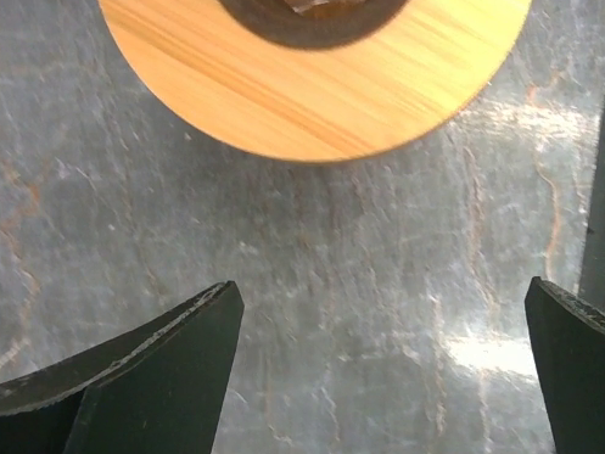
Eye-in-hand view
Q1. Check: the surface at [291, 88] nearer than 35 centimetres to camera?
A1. yes

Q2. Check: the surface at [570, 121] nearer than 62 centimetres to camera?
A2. yes

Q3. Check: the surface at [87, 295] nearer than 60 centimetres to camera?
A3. yes

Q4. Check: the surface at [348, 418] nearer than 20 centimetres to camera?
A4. no

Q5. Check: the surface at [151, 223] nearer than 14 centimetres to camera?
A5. no

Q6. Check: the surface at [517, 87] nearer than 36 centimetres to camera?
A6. yes

